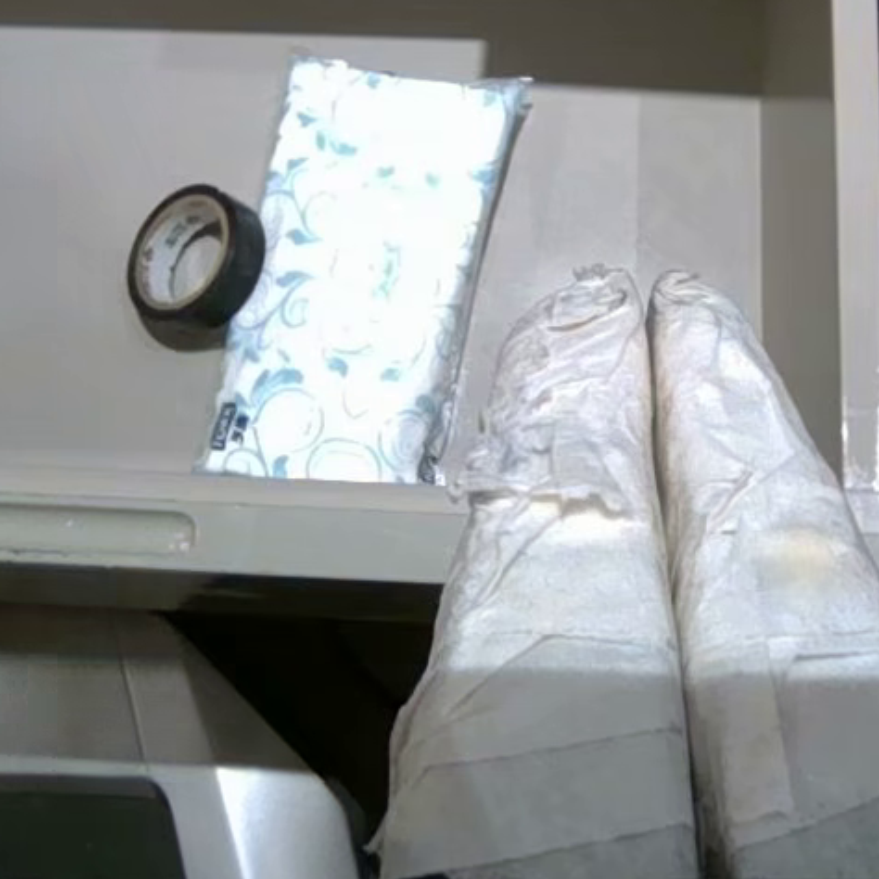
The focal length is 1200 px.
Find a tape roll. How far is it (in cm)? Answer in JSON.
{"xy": [197, 258], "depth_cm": 53.3}
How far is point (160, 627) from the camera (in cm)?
63.7
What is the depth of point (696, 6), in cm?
57.1
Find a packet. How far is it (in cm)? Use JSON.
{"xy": [366, 273], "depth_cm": 50.2}
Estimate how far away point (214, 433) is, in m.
0.49
